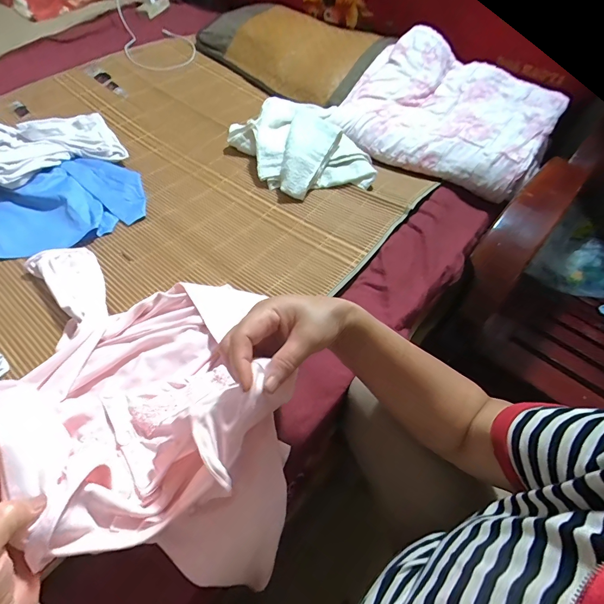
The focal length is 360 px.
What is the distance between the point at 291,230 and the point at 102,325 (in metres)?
0.35

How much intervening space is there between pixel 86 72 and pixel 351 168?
0.85 metres

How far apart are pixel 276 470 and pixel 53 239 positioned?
54.5cm

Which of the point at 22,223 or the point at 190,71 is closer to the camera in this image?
the point at 22,223

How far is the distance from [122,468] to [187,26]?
1.51 metres

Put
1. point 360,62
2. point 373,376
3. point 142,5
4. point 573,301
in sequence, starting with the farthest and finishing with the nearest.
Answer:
point 142,5 → point 360,62 → point 573,301 → point 373,376

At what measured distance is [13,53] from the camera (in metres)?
1.12

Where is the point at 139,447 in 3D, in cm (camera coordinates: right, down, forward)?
(-17.2, 15.5, 38.5)

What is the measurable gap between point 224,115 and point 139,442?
80.6 centimetres

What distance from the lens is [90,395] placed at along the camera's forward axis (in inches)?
17.71

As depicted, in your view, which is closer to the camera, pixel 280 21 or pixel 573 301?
pixel 573 301

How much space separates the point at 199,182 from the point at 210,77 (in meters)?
0.47

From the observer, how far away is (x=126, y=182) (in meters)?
0.71

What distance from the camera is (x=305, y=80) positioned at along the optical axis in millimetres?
1003

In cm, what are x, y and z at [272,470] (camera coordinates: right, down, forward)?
(-3.3, 19.0, 41.0)

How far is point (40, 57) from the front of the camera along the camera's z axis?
111.6 centimetres

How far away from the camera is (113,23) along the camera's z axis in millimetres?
1240

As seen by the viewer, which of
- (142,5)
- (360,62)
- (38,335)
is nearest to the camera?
(38,335)

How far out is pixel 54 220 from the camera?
643 millimetres

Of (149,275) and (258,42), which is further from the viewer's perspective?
(258,42)

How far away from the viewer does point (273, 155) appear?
0.75 m

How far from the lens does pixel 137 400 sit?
41.4cm

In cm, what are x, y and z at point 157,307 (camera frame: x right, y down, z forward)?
(-20.5, 0.8, 51.5)
